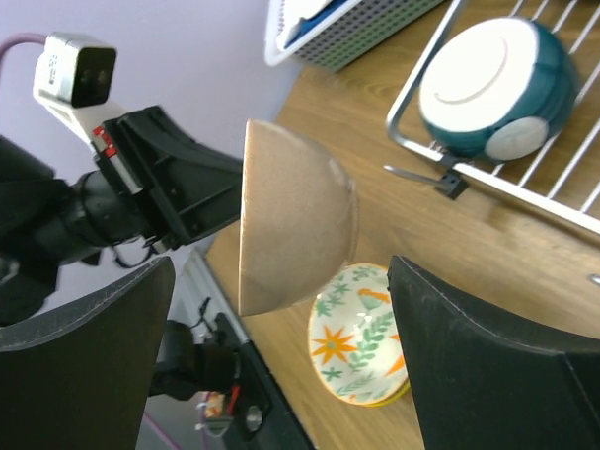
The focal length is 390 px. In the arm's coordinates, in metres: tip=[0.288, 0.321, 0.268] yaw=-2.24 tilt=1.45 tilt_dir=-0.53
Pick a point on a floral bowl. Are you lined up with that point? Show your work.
Floral bowl: at (355, 350)
Where the gripper would land if lowered vertically: (533, 347)
Offset right in the image ≈ -0.152 m
Offset up in the image ≈ 0.017 m
Image right, in the arm's axes = (cos(yaw), sin(yaw)) = (cos(-2.24), sin(-2.24)) = (-0.620, -0.784)
Image up, in the arm's axes = (-sin(yaw), cos(yaw)) = (0.784, -0.620)
Move = offset right · image right + offset up · image up = -0.152 · (-0.620, -0.784) + 0.017 · (0.784, -0.620) = (0.108, 0.109) m
Goal = tip + move = (0.288, 0.321) + (0.108, 0.109) = (0.396, 0.430) m
Length of the move = √(0.108² + 0.109²) = 0.153 m
Lined up (within 0.02 m)? 0.153 ≥ 0.02, so no
